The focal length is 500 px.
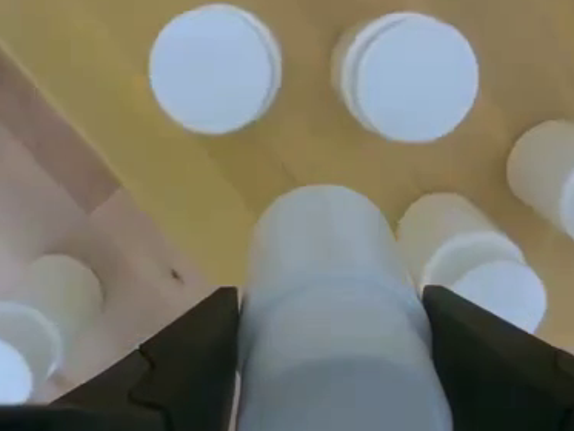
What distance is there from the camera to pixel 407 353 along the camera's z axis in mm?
78

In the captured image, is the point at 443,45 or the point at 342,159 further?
the point at 342,159

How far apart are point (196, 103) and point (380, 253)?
0.076m

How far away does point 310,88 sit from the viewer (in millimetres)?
216

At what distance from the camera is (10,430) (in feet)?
0.115

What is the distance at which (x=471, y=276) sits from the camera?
167mm

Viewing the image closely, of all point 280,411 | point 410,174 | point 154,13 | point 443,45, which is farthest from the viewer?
point 410,174

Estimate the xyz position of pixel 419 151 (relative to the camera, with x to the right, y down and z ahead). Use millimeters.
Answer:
(59, -28, 224)

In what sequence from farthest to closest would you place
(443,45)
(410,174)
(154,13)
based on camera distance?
(410,174) → (154,13) → (443,45)

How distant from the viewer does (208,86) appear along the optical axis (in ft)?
0.479

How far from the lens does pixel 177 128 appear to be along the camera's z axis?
0.733ft

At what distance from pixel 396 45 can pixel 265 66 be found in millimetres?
37

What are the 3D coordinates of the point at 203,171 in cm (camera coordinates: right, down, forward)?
(-3.8, -2.0, 22.8)

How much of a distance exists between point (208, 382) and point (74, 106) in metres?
0.119

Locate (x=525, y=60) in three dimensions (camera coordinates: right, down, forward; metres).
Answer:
(0.100, -0.065, 0.211)

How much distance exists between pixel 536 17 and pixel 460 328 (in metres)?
0.172

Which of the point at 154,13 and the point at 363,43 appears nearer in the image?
the point at 363,43

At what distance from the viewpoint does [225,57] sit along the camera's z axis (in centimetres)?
14.3

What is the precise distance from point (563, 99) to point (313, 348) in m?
0.193

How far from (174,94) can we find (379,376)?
0.340 feet

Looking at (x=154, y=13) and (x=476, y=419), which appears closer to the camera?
(x=476, y=419)

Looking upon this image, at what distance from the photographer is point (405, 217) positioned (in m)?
0.229

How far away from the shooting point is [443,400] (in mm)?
80
